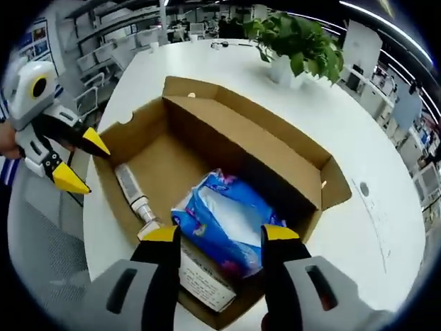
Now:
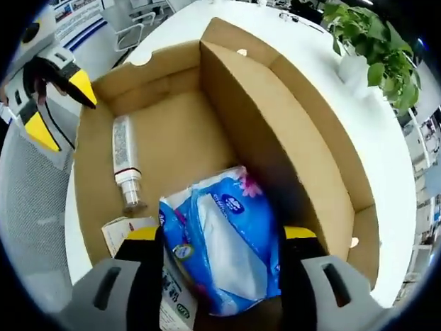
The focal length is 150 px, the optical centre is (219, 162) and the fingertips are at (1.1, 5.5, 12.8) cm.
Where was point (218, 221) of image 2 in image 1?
[216, 199]
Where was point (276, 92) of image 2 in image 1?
[223, 113]
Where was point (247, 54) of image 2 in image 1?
[195, 96]
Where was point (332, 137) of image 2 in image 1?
[275, 127]
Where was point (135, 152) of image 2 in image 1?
[140, 186]
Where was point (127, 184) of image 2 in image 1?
[142, 208]
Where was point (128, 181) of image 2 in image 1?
[143, 206]
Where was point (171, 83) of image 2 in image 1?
[150, 131]
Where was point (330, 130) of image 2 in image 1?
[270, 124]
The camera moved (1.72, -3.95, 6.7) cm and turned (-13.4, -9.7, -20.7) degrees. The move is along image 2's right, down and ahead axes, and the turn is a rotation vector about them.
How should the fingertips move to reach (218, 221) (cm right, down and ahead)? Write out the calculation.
Match in image 1: (216, 199)
Lens distortion: small
Corrected for the turn = (216, 199) rotated by (13.4, 9.7, 20.7) degrees = (234, 165)
Shift in y = 165 - 221 = -56 px
Pixels from centre = 165 - 162 = 3 px
Depth = (focal length * move down - pixels from centre * move ahead) / shift = (150 * (-3.95) - 3 * 6.7) / (-56) = (-592.5 - 20.1) / (-56) = -612.6 / (-56) = 10.9 cm
Right of the camera ~ -0.1 cm
Down from the camera ~ 4.6 cm
From the fingertips = (right, down, depth) - fingertips = (-0.1, 4.6, 10.9) - (1.1, 5.5, 12.8) = (-1.2, -0.9, -1.9) cm
Is that point where the fingertips would close? yes
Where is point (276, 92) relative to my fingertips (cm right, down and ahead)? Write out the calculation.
Match in image 1: (223, 113)
Lens distortion: too large to triangulate
Estimated depth ~ 15.6 cm
Right of the camera ~ 6.8 cm
Down from the camera ~ -8.3 cm
From the fingertips = (right, down, depth) - fingertips = (6.8, -8.3, 15.6) - (1.1, 5.5, 12.8) = (5.7, -13.8, 2.8) cm
Is that point where the fingertips would close? no
